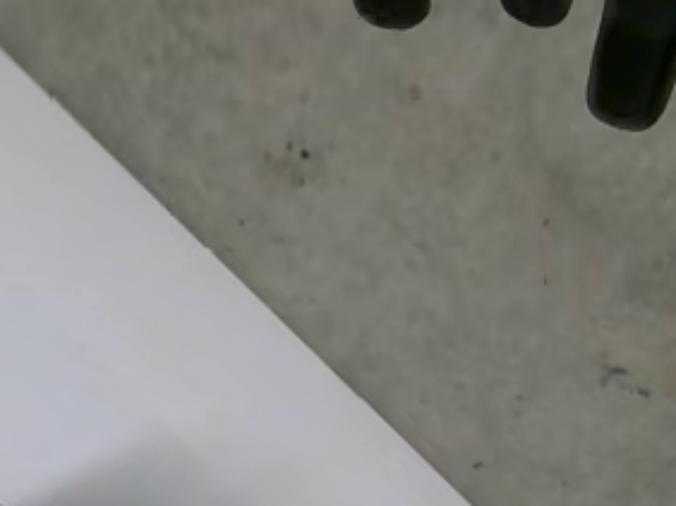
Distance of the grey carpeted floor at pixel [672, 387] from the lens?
around 47.9 centimetres
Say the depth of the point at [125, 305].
around 44.0 centimetres
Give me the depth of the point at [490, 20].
around 48.9 centimetres
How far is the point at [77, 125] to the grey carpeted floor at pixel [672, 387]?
around 36.0 centimetres
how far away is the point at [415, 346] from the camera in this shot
around 51.7 centimetres
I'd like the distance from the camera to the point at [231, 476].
around 39.2 centimetres
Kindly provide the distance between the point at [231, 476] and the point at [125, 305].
around 10.0 centimetres
